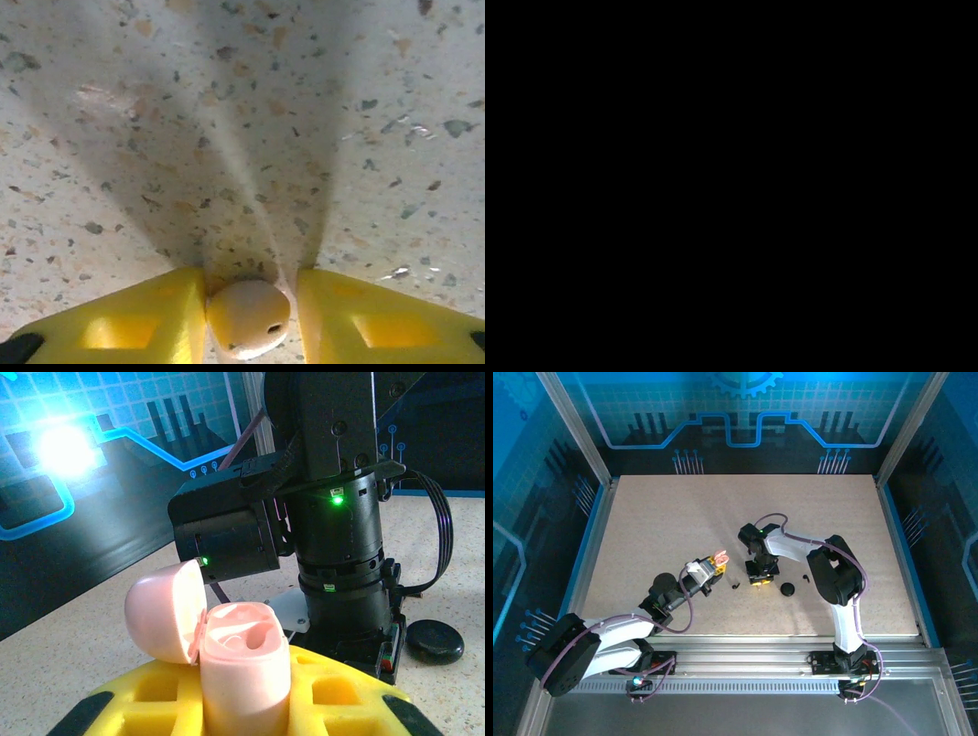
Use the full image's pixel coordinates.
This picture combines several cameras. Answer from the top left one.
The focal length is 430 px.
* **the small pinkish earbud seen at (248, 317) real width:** 0.6 inches
